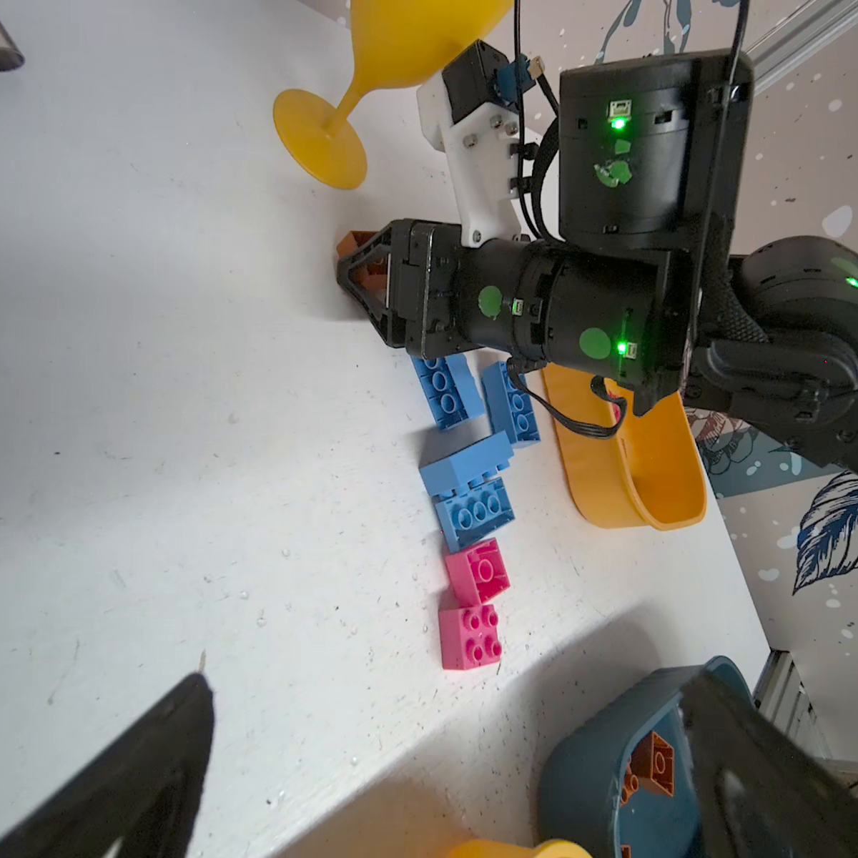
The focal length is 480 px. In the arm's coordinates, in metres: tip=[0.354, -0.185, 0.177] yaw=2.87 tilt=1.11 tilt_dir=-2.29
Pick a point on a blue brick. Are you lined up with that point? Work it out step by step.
Blue brick: pixel (471, 513)
Going straight down, the gripper lands at: (185, 693)
Gap right in the picture ~ 0.158 m
Gap up in the picture ~ 0.100 m
Picture right, in the arm's axes = (cos(yaw), sin(yaw)) = (cos(2.87), sin(2.87)) = (-0.963, 0.268)
Picture up, in the arm's axes = (-sin(yaw), cos(yaw)) = (-0.268, -0.963)
Move = gap right * picture right + gap up * picture up = 0.158 * (-0.963, 0.268) + 0.100 * (-0.268, -0.963) = (-0.179, -0.054) m
Target = tip + move = (0.354, -0.185) + (-0.179, -0.054) = (0.175, -0.239) m
Length of the move = sqrt((-0.179)**2 + (-0.054)**2) = 0.187 m
Lined up (within 0.02 m)? 0.187 >= 0.02, so no
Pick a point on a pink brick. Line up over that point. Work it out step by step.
Pink brick: pixel (471, 648)
Going straight down, the gripper lands at: (185, 693)
Gap right in the picture ~ 0.146 m
Gap up in the picture ~ 0.020 m
Picture right, in the arm's axes = (cos(yaw), sin(yaw)) = (cos(2.87), sin(2.87)) = (-0.963, 0.268)
Picture up, in the arm's axes = (-sin(yaw), cos(yaw)) = (-0.268, -0.963)
Move = gap right * picture right + gap up * picture up = 0.146 * (-0.963, 0.268) + 0.020 * (-0.268, -0.963) = (-0.146, 0.020) m
Target = tip + move = (0.354, -0.185) + (-0.146, 0.020) = (0.208, -0.165) m
Length of the move = sqrt((-0.146)**2 + 0.020**2) = 0.147 m
Already lined up (within 0.02 m)? 0.147 >= 0.02, so no
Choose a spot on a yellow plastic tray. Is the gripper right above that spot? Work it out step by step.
Yellow plastic tray: pixel (628, 502)
Going straight down, the gripper lands at: (185, 693)
Gap right in the picture ~ 0.291 m
Gap up in the picture ~ 0.123 m
Picture right, in the arm's axes = (cos(yaw), sin(yaw)) = (cos(2.87), sin(2.87)) = (-0.963, 0.268)
Picture up, in the arm's axes = (-sin(yaw), cos(yaw)) = (-0.268, -0.963)
Move = gap right * picture right + gap up * picture up = 0.291 * (-0.963, 0.268) + 0.123 * (-0.268, -0.963) = (-0.313, -0.040) m
Target = tip + move = (0.354, -0.185) + (-0.313, -0.040) = (0.041, -0.225) m
Length of the move = sqrt((-0.313)**2 + (-0.040)**2) = 0.316 m
Lined up (within 0.02 m)? 0.316 >= 0.02, so no
